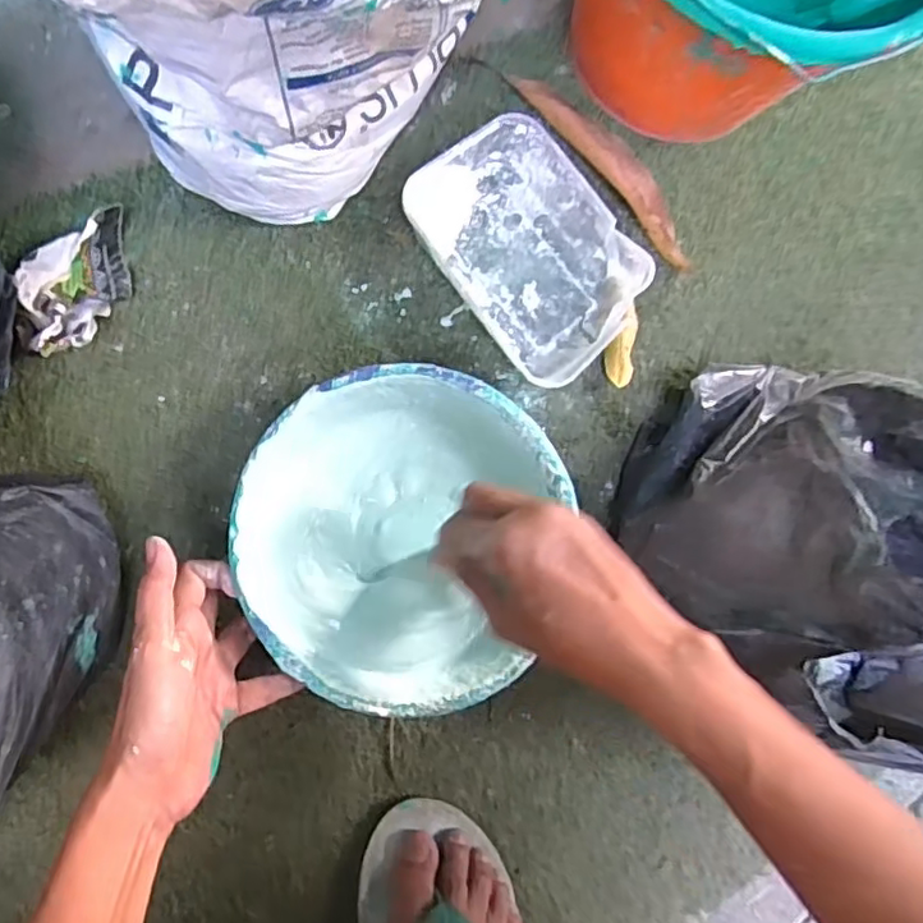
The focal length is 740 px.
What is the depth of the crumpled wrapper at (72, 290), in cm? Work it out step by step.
Opposite edges: (122, 206), (26, 351)
True size ≈ 10.8 cm
Size in pixels = √((122 - 26)² + (351 - 206)²) = 174 px
Distance from the camera = focal length · true size / size in pixels = 740 · 10.8 / 174 = 45.9 cm
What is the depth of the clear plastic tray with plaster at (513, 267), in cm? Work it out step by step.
Opposite edges: (448, 148), (610, 344)
True size ≈ 17.5 cm
Size in pixels = √((610 - 448)² + (344 - 148)²) = 254 px
Distance from the camera = focal length · true size / size in pixels = 740 · 17.5 / 254 = 51.0 cm
